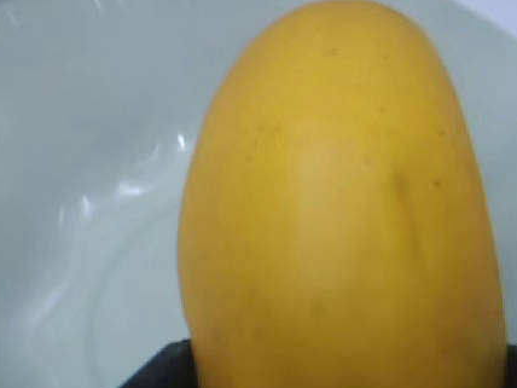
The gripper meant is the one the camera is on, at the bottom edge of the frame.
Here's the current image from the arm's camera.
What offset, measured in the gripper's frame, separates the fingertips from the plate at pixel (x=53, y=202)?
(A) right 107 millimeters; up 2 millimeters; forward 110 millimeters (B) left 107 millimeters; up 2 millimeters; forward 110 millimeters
B
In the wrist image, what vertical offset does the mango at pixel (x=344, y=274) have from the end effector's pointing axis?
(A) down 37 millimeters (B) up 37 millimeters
B
